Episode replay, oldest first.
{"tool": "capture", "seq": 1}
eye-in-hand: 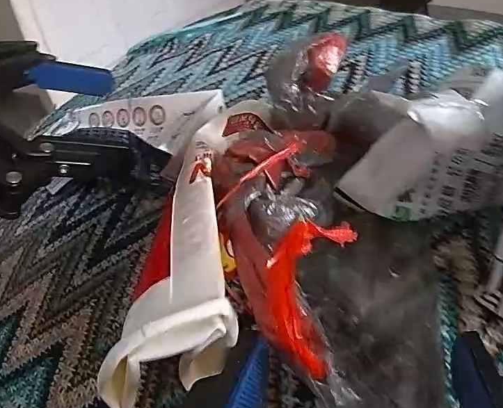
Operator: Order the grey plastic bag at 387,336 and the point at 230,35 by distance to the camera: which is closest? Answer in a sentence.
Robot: The grey plastic bag at 387,336 is nearer.
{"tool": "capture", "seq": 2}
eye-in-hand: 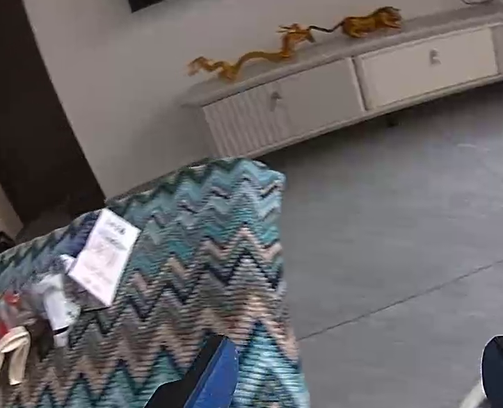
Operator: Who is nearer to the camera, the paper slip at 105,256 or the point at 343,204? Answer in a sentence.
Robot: I'd say the paper slip at 105,256.
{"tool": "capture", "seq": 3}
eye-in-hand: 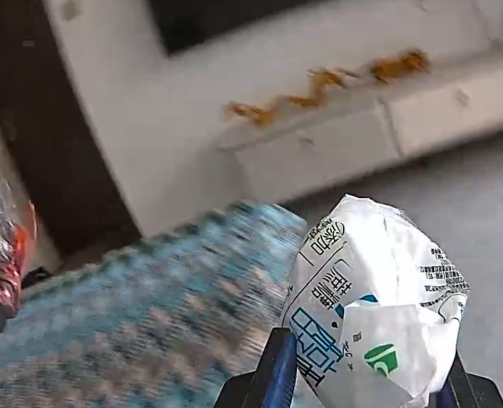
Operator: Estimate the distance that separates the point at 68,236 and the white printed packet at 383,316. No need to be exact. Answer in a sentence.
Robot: The distance is about 301cm.
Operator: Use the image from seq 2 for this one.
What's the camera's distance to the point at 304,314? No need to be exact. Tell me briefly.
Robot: About 96cm from the camera.
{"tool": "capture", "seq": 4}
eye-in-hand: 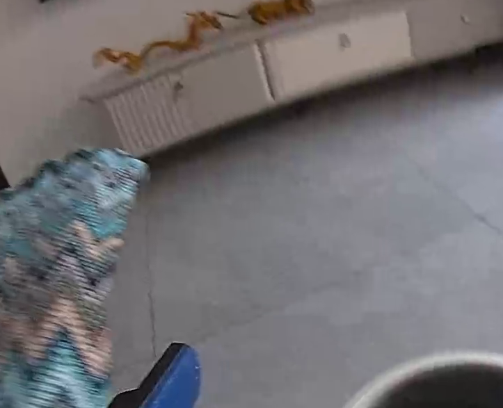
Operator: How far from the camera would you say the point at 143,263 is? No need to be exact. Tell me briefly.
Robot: Roughly 115cm from the viewpoint.
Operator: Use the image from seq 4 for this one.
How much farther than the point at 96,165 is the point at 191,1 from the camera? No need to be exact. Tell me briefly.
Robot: 109cm behind.
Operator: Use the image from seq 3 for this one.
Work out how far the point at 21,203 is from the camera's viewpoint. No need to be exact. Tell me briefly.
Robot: Looks like 262cm.
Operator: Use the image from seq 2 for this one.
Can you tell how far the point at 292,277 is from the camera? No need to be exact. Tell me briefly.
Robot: Roughly 110cm.
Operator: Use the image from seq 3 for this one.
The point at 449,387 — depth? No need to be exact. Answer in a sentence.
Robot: Its depth is about 9cm.
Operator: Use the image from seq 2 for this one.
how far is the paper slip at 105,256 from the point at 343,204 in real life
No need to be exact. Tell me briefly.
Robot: roughly 98cm
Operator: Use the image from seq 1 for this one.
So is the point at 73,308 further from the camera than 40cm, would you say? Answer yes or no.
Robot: no
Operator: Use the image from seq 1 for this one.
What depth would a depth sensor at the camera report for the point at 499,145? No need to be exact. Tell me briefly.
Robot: Close to 12cm.
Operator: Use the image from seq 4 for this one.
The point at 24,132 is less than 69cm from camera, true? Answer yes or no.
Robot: no
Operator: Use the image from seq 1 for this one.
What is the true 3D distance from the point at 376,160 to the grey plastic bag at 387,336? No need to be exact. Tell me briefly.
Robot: Looks like 6cm.
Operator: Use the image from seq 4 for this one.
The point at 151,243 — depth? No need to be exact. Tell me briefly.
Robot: 123cm, roughly.
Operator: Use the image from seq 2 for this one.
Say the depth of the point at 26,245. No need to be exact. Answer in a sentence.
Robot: The camera is 67cm from the point at 26,245.
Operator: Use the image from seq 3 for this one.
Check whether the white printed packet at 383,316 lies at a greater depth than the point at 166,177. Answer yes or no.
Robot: no
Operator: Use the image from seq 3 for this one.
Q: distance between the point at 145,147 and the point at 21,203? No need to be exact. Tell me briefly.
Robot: 132cm or so.
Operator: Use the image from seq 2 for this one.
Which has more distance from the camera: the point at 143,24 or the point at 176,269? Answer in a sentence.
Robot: The farther one is the point at 143,24.
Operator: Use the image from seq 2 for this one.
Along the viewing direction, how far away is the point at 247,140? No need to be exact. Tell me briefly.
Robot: 160cm.
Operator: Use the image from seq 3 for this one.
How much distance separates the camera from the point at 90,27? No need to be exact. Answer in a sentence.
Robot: It's 175cm away.
